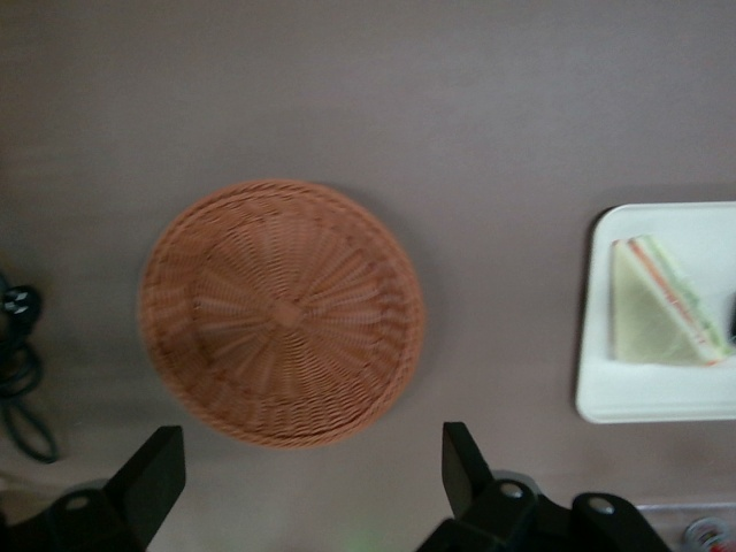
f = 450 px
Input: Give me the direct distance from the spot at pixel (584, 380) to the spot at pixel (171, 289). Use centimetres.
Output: 48.6 centimetres
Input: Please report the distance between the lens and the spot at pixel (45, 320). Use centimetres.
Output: 51.8 centimetres
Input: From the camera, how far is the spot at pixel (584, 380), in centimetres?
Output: 53.7 centimetres
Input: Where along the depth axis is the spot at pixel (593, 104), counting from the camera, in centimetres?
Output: 45.9 centimetres
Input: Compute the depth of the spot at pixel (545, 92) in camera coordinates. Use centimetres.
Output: 45.6 centimetres
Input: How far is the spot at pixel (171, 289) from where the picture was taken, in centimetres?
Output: 47.1 centimetres
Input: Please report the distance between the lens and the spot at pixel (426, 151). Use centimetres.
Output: 47.0 centimetres
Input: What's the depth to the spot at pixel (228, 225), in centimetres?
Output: 46.6 centimetres
